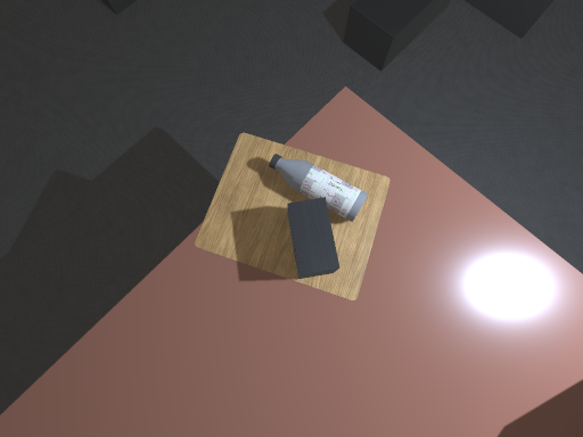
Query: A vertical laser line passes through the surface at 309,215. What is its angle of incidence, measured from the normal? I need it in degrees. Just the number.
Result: 0
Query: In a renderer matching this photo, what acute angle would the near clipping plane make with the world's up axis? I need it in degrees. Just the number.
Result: 75
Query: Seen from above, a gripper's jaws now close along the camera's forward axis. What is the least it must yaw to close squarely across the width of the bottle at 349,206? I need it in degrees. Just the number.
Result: 31
